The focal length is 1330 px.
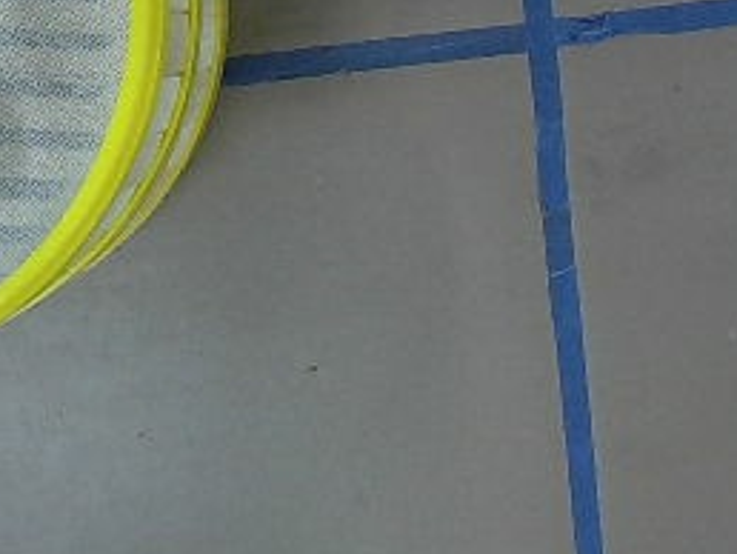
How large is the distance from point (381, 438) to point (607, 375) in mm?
86

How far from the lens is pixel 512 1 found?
17.91 inches

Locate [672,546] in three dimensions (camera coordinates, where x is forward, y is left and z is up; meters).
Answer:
(0.491, -0.113, -0.101)

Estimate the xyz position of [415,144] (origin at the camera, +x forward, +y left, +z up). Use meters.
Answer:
(0.467, -0.017, 0.047)

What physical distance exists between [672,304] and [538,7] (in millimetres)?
117

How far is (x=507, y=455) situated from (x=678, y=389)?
0.220ft

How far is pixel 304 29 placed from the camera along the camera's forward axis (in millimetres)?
461

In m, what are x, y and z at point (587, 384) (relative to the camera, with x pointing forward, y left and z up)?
(0.481, -0.080, -0.039)

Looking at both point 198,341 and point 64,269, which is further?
point 198,341

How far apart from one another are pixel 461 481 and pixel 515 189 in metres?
0.110

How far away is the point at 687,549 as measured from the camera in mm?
491

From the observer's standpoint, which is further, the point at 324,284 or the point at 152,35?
the point at 324,284

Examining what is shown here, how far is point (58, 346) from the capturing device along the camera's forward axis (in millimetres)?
488

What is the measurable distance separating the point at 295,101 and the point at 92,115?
0.099 meters

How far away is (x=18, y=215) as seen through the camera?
15.39 inches

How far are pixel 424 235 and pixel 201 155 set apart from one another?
0.083 m

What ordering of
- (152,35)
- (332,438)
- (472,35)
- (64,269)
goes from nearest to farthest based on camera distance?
(152,35), (64,269), (472,35), (332,438)

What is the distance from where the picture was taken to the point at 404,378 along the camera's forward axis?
1.589 ft

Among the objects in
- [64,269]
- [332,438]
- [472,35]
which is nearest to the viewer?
[64,269]

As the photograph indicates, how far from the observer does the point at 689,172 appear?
463mm

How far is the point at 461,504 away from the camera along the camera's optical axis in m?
0.492

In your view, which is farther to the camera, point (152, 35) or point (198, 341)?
point (198, 341)

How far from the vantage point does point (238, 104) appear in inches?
18.40
